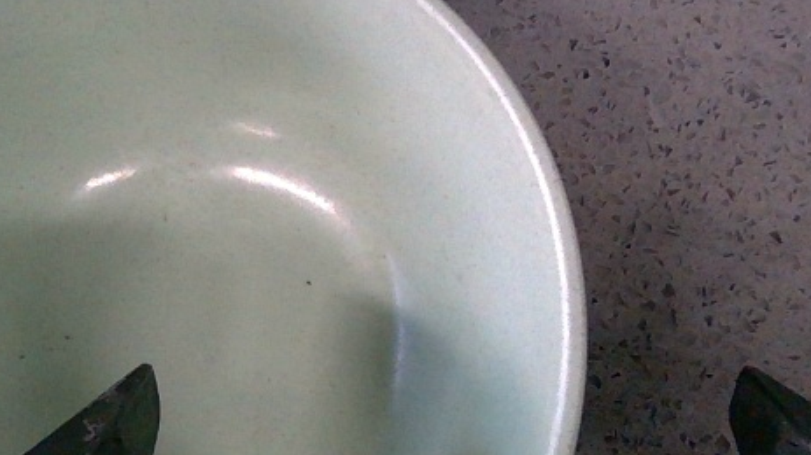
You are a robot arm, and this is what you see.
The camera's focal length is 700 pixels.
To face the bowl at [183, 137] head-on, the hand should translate 1.9 inches left and 0.5 inches up.
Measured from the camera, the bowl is 5.8 inches away.
